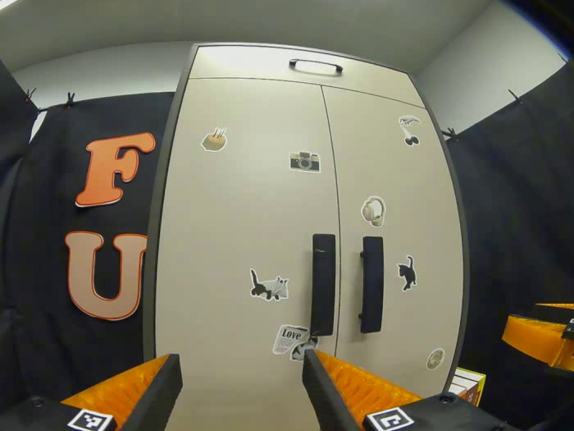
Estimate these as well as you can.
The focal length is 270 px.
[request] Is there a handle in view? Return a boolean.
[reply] True
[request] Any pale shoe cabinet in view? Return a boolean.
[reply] True
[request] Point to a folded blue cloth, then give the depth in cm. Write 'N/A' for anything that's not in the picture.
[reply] N/A
